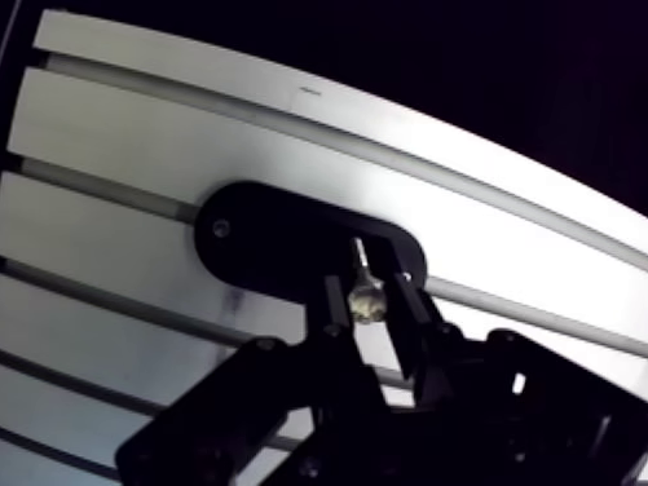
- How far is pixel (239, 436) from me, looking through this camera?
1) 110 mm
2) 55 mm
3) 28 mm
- 1
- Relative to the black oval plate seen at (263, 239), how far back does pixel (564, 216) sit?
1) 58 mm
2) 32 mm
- 2
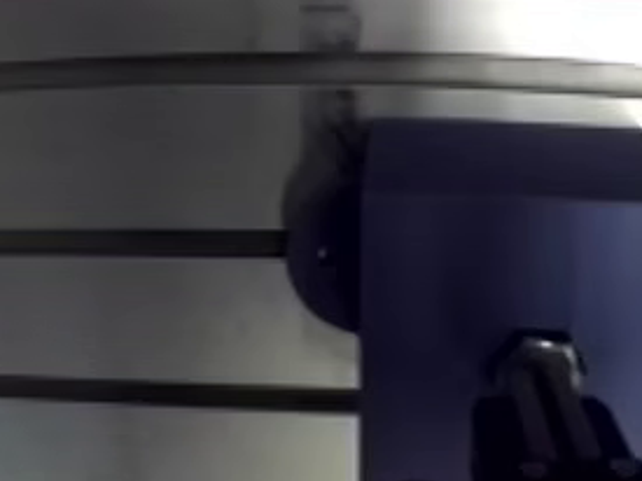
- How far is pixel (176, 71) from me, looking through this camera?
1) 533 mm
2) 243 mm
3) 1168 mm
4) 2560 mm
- 2
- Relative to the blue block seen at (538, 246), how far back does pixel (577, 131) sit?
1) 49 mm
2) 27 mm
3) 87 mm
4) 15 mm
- 1
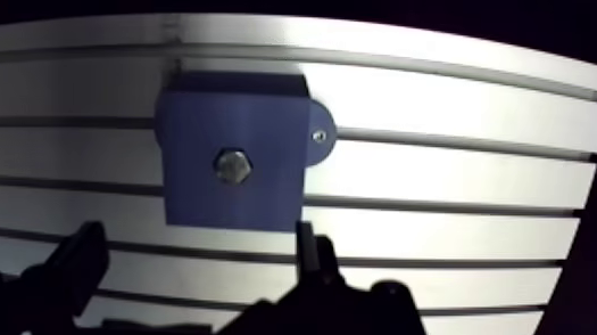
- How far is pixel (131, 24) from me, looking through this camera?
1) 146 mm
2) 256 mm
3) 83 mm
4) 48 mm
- 2
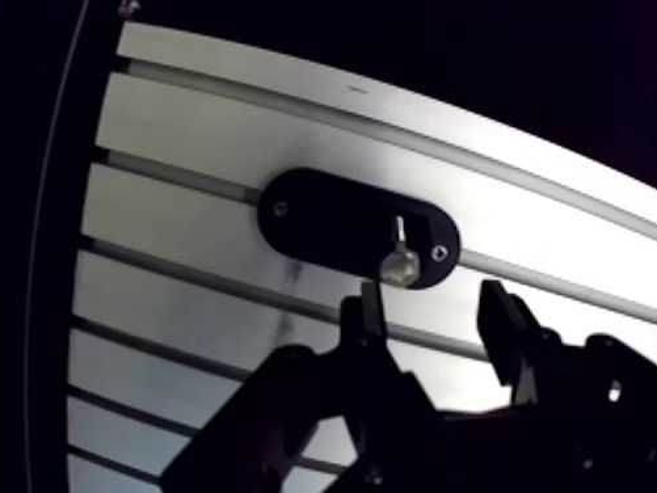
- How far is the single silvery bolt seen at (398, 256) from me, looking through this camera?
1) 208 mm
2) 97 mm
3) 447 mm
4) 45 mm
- 1
